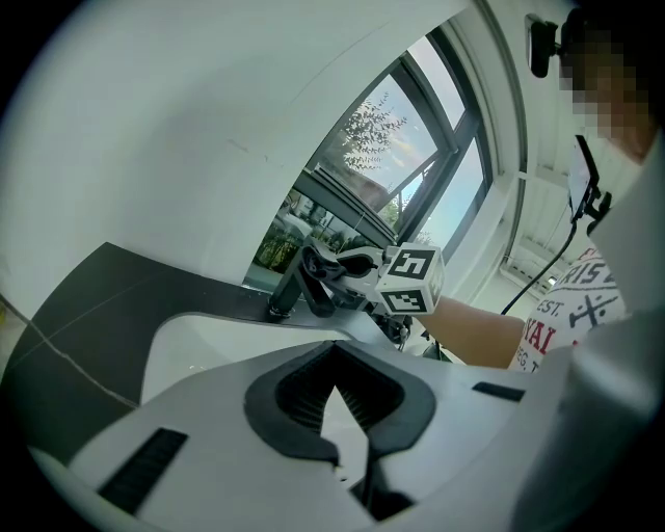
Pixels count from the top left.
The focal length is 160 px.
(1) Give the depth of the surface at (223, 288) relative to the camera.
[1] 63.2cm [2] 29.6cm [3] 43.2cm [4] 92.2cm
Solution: 2
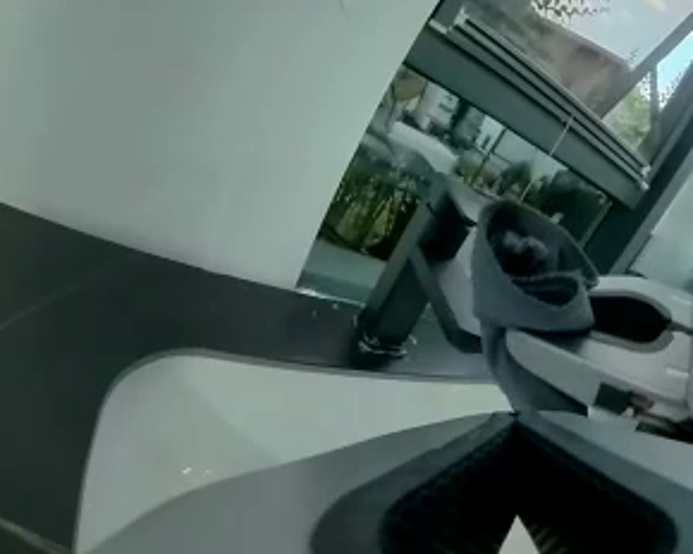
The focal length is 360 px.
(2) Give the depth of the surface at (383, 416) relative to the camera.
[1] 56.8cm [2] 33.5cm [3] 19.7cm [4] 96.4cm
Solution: 2
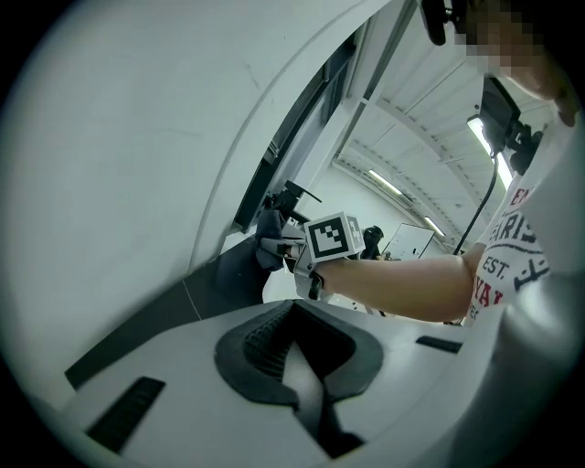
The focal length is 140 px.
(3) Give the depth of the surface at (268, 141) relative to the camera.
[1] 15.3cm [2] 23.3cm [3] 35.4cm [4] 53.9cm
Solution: 2
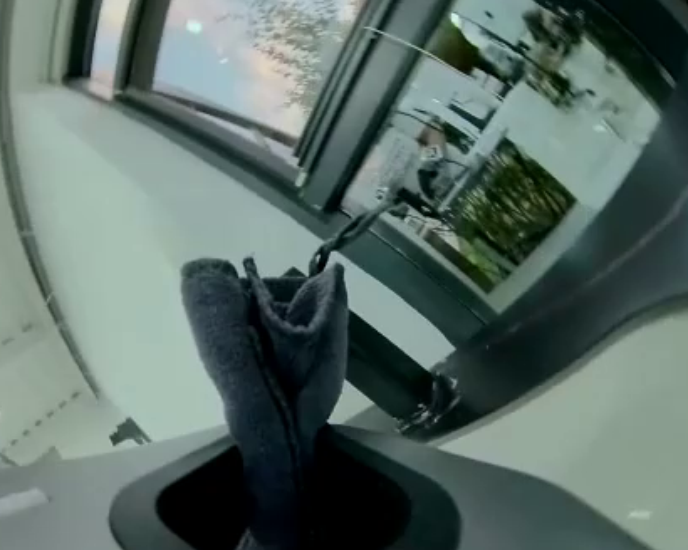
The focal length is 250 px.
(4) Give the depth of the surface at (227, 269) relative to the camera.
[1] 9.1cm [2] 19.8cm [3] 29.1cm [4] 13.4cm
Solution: 1
